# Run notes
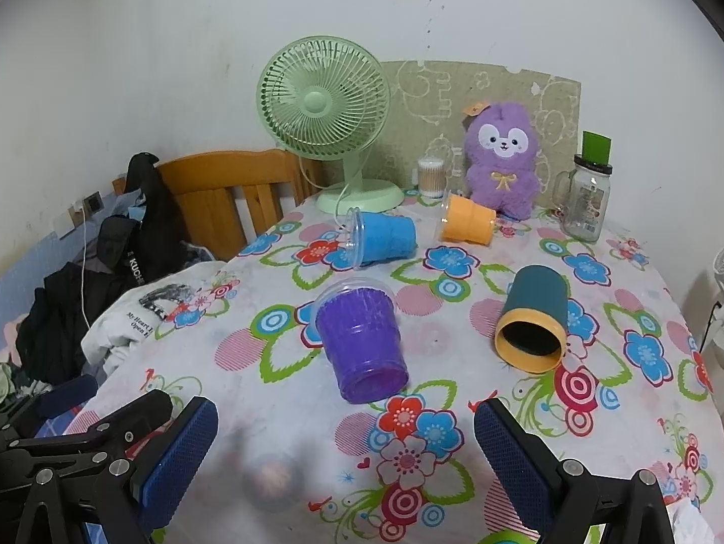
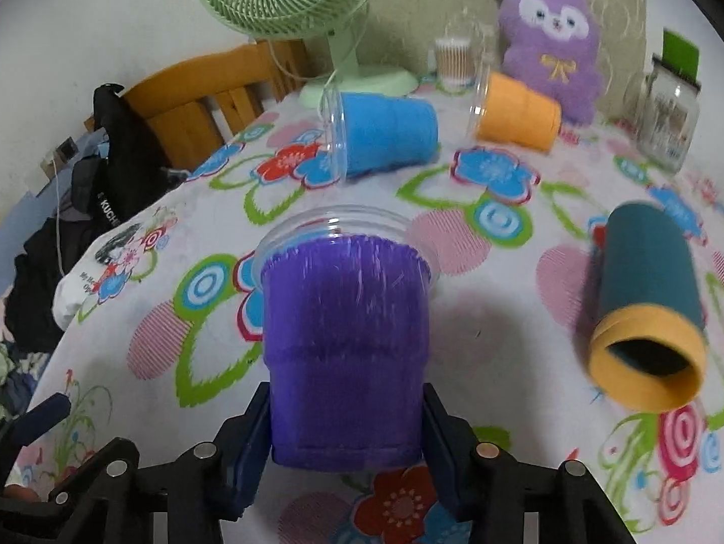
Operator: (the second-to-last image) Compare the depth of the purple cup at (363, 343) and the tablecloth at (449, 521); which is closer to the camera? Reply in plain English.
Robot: Closer: the tablecloth
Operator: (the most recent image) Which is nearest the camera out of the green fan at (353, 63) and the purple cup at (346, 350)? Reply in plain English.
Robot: The purple cup, it seems.
